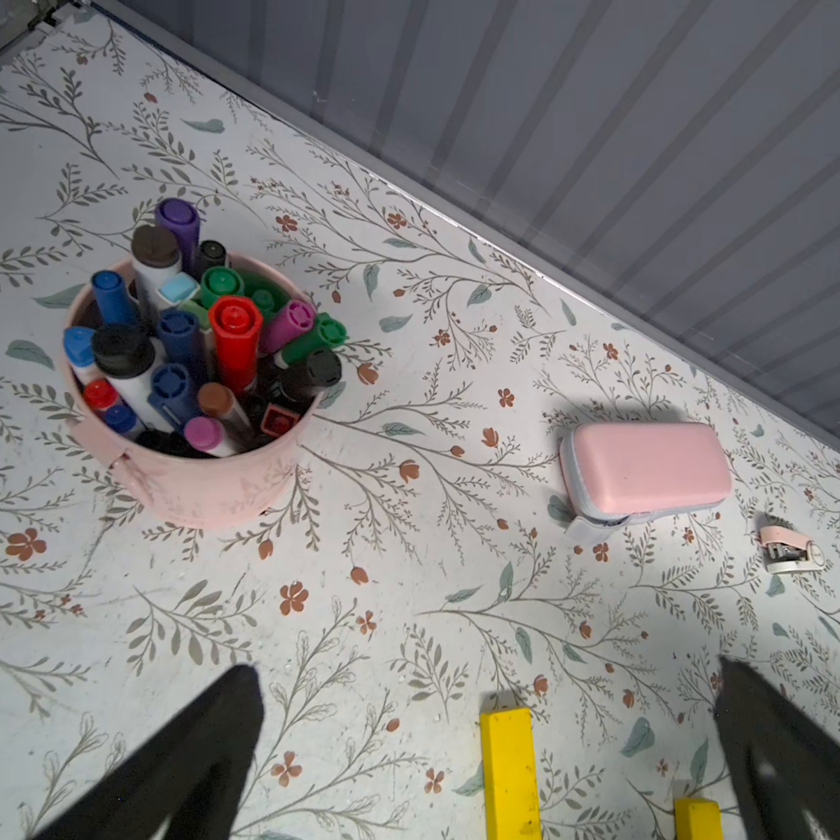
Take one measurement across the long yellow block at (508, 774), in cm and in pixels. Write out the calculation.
True size ≈ 3.1 cm
Edge pixels: (484, 775), (535, 773)
Size in pixels = √((535 − 484)² + (775 − 773)²) = 51 px
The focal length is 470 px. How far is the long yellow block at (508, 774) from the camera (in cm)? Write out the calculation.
Distance from the camera = focal length × true size / size in pixels = 470 × 3.1 / 51 = 28.6 cm
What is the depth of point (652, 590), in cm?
38.9
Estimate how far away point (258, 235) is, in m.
0.340
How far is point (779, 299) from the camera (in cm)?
49.2
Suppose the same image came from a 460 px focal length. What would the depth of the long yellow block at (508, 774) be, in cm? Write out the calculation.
Distance from the camera = focal length × true size / size in pixels = 460 × 3.1 / 51 = 28.0 cm
